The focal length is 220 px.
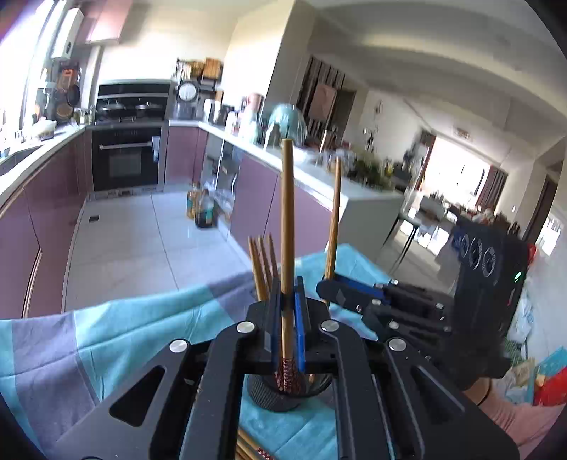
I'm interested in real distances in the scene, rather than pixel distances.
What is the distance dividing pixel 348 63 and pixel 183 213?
340.6cm

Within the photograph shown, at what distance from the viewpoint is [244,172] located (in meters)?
1.34

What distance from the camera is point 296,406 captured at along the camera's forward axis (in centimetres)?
21.7

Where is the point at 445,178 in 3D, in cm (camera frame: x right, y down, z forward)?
(398.3, -127.0, 427.8)

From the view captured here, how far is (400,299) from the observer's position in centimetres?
16.7

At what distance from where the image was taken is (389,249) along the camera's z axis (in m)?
2.66

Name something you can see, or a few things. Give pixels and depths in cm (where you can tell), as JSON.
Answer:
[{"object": "upright wooden chopstick", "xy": [286, 219], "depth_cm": 10.9}, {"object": "black mesh holder", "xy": [280, 398]}, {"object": "teal-and-grey tablecloth", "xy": [124, 318], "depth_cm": 23.8}]

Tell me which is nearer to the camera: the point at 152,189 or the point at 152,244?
the point at 152,244

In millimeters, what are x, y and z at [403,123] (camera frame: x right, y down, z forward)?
(3083, -2763, 4634)

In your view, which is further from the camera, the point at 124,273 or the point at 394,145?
the point at 394,145

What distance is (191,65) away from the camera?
1.85 meters

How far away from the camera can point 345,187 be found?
875 millimetres

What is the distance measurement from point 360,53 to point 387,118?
2.51 metres

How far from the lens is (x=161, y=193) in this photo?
2101 millimetres

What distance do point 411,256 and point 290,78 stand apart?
106.42 inches

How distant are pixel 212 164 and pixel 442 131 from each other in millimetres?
5342

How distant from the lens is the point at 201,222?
5.771 feet

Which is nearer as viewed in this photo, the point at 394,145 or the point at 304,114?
the point at 304,114
